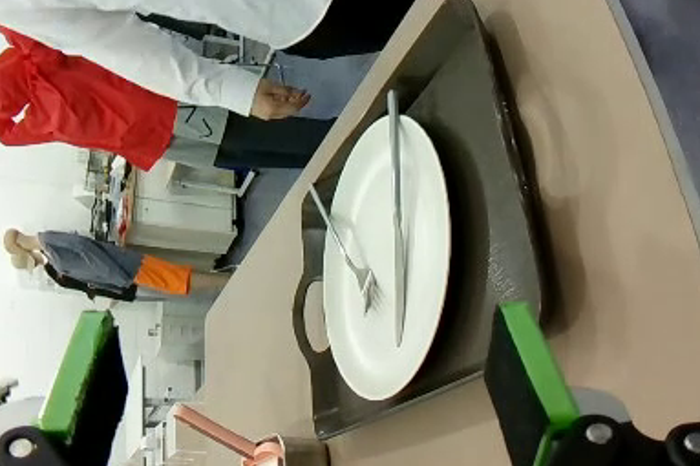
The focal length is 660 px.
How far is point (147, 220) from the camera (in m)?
4.527
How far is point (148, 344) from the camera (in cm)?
511.9
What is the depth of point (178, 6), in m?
0.988
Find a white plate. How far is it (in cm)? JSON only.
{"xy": [375, 366], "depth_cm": 57.4}
